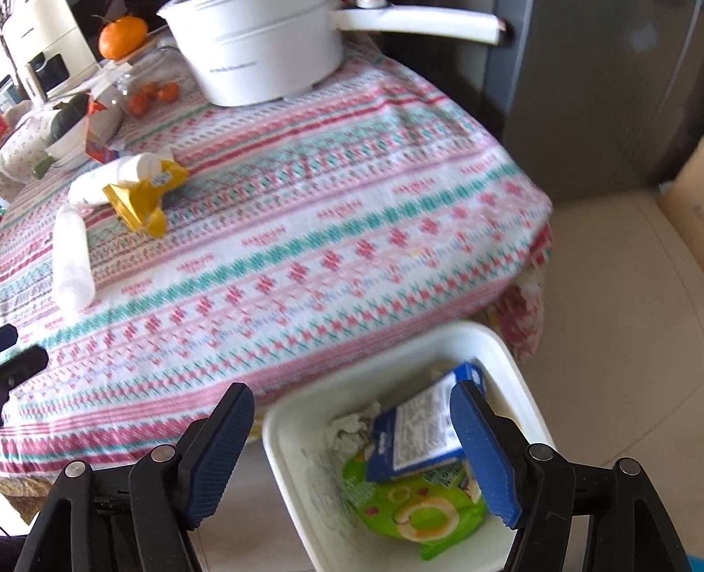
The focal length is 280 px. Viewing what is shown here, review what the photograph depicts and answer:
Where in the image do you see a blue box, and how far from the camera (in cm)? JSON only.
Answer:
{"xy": [419, 435], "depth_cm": 28.6}

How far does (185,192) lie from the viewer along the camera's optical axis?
0.298m

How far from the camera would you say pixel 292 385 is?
0.746 ft

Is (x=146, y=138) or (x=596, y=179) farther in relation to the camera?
(x=596, y=179)

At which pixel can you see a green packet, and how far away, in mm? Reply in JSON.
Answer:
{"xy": [414, 512], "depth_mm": 264}

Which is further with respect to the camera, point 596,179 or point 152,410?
point 596,179

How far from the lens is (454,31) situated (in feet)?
0.928

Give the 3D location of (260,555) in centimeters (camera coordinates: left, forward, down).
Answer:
(16.6, 39.3, 48.3)

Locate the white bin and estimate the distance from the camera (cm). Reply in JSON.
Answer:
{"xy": [290, 475], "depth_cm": 22.7}

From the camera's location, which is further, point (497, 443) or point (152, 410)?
point (152, 410)

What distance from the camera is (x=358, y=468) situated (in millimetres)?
340

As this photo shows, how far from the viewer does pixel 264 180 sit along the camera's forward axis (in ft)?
0.979

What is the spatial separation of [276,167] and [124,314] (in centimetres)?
21.5

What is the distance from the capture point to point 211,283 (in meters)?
0.253

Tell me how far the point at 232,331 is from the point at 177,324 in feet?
0.186

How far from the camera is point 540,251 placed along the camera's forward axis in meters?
0.248

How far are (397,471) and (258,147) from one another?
381 millimetres

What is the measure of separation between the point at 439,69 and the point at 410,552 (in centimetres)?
72.2

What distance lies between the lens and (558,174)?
482 millimetres

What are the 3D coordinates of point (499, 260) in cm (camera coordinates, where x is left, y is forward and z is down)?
(-11.8, 23.3, -2.1)
